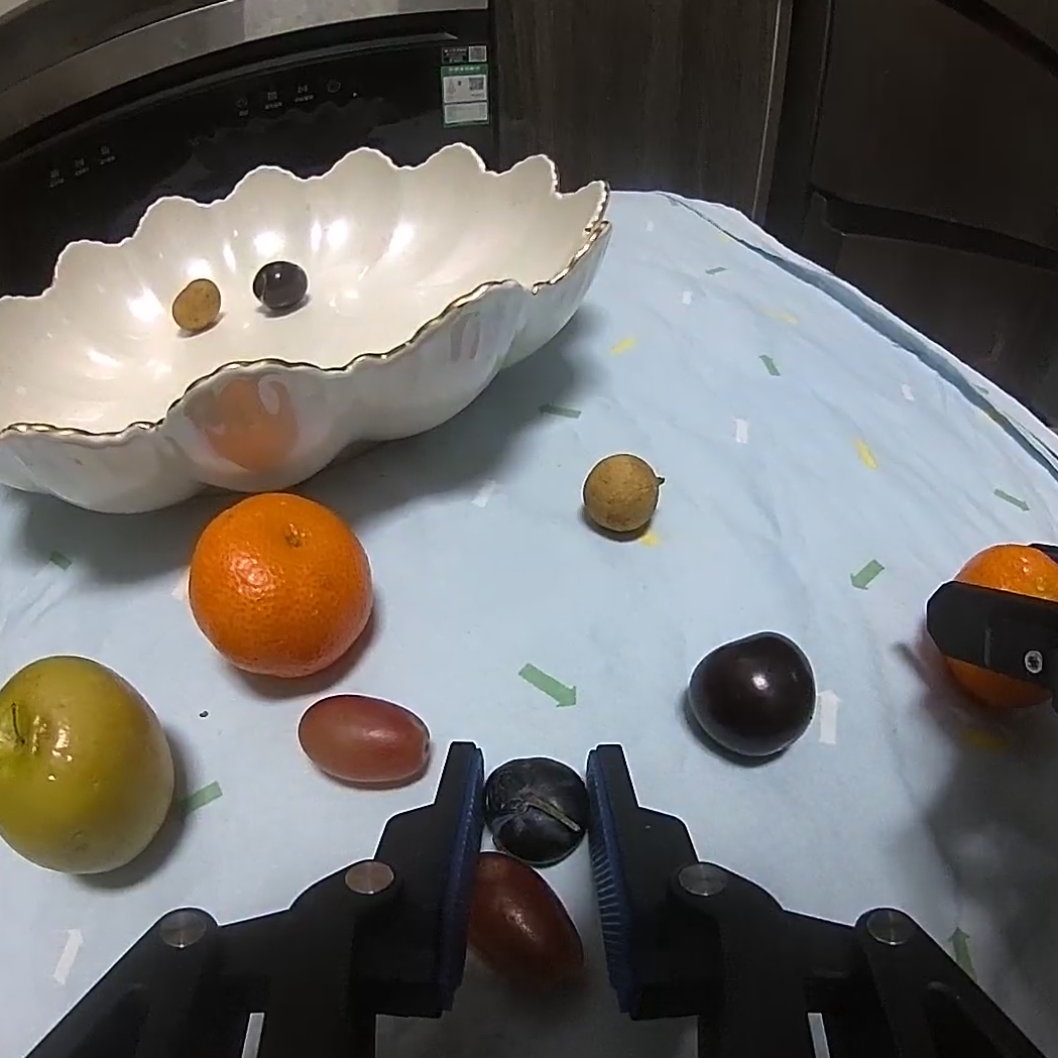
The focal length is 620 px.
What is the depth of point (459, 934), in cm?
7.8
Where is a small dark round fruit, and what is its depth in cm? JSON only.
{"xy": [751, 695], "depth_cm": 12.1}
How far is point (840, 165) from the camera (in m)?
0.470
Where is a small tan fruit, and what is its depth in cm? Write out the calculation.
Location: (622, 485)
Edge pixels: (608, 530), (633, 456)
Span in the image = sqrt((633 - 608)^2 + (530 - 456)^2) = 78 px
Real span ≈ 2.2 cm
Distance = focal length * real span / span in the image = 620 * 2.2 / 78 = 17.5 cm
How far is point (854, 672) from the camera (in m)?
0.143
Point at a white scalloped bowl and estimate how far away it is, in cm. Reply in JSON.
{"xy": [443, 267], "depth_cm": 27.6}
